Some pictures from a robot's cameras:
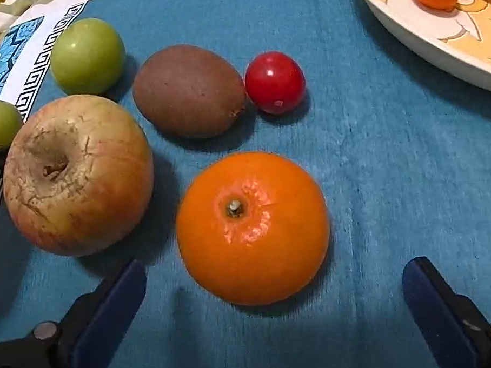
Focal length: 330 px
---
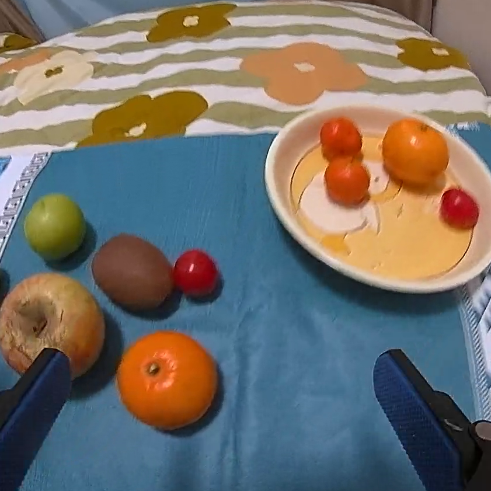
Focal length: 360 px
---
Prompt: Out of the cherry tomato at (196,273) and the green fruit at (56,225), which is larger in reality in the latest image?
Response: green fruit

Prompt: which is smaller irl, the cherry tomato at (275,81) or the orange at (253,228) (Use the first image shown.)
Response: cherry tomato

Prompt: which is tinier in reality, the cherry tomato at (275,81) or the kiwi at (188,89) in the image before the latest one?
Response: cherry tomato

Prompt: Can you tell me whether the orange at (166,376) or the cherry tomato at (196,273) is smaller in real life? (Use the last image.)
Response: cherry tomato

